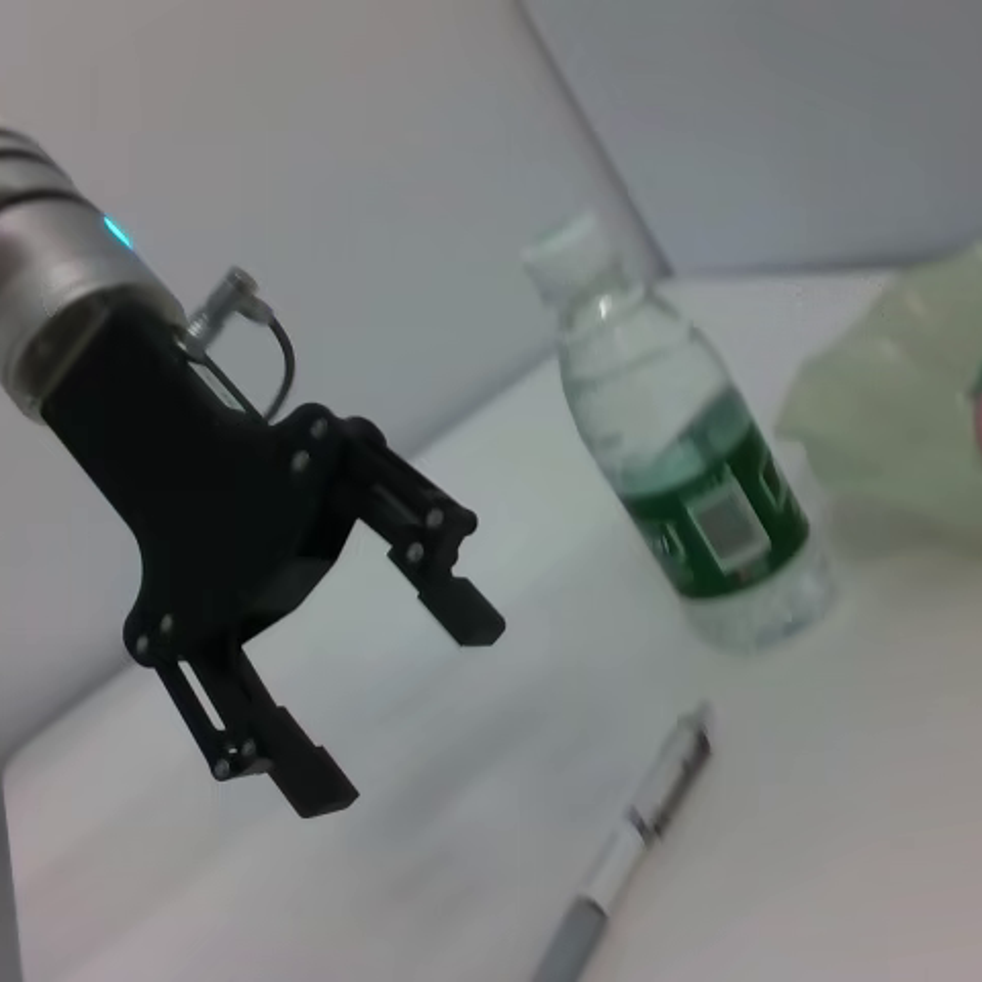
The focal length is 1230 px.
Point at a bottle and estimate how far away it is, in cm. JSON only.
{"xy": [690, 461], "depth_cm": 44.2}
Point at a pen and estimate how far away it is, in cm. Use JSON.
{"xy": [631, 862], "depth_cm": 40.4}
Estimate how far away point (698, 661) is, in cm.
49.4
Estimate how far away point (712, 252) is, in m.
0.892
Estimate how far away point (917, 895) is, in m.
0.342
